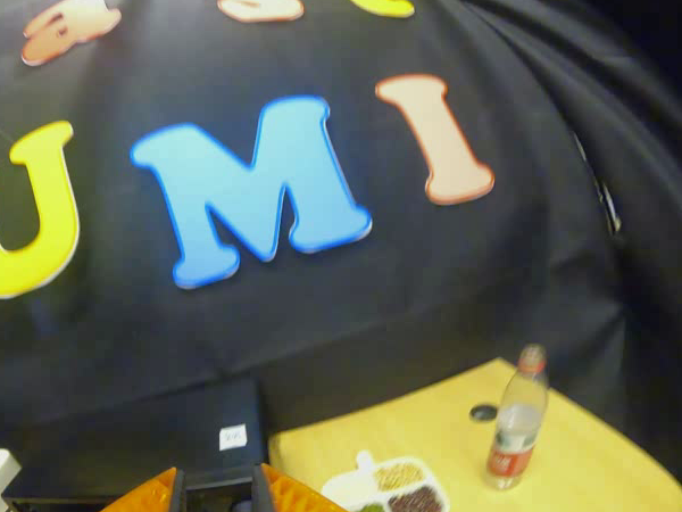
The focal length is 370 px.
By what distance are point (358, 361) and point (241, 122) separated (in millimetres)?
521

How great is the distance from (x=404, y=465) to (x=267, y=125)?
2.127 feet

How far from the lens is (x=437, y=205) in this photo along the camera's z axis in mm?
685

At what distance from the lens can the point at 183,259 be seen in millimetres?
542

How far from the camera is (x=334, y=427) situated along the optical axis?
626mm

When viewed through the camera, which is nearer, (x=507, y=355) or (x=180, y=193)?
(x=180, y=193)

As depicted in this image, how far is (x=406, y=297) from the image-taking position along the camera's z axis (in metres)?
0.67

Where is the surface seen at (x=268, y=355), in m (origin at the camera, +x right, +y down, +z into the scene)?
(-0.120, 0.194, 0.596)

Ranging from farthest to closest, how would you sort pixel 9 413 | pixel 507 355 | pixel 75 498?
pixel 507 355 > pixel 9 413 > pixel 75 498

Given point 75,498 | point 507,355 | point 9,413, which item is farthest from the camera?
point 507,355

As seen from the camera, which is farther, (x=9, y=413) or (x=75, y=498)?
(x=9, y=413)

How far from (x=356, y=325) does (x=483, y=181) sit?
43.3 cm

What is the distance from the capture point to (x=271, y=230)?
589 millimetres

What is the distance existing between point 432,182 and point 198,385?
605 mm

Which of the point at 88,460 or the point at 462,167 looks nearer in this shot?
the point at 88,460

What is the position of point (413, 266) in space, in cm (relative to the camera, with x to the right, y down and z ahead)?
(13.6, 1.8, 67.4)

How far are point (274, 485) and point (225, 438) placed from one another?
29.9 cm

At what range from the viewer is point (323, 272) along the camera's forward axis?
0.62 m

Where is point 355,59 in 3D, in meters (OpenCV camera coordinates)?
(0.073, -0.448, 0.645)

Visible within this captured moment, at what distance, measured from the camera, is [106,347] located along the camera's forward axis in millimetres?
489

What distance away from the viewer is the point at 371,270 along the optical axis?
2.128 ft

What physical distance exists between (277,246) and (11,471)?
62.1 centimetres

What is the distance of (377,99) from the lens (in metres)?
0.65
